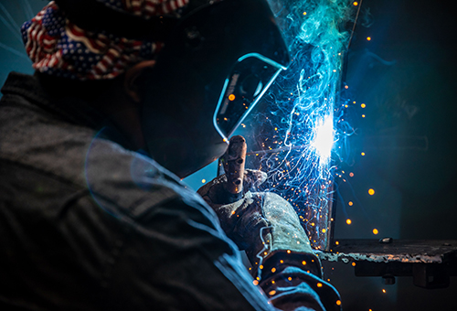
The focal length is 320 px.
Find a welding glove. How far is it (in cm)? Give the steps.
Location: (260, 223)
Opposite edges: (210, 181), (321, 273)
Apparent size = √((321 − 210)² + (273 − 181)²) = 144 px
Actual size ≈ 25.0 cm
Depth = focal length × actual size / apparent size = 320 × 25.0 / 144 = 55.6 cm
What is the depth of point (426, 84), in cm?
79.1
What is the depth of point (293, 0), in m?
0.701
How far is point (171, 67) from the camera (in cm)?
33.0
